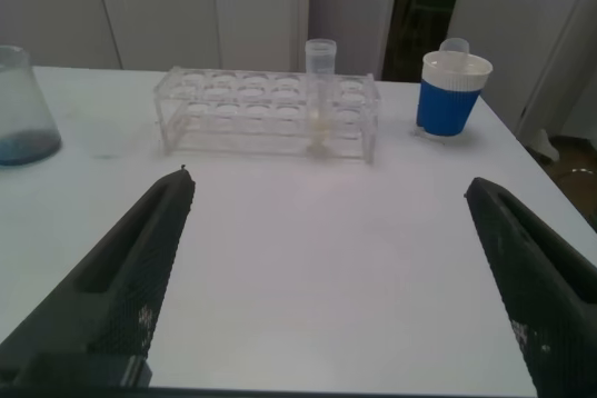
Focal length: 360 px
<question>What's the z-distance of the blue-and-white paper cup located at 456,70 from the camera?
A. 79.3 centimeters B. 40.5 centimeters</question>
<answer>B</answer>
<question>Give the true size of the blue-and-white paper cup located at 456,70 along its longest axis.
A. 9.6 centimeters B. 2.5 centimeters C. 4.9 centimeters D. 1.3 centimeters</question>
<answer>A</answer>
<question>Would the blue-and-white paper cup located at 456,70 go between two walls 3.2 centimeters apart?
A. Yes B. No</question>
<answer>B</answer>
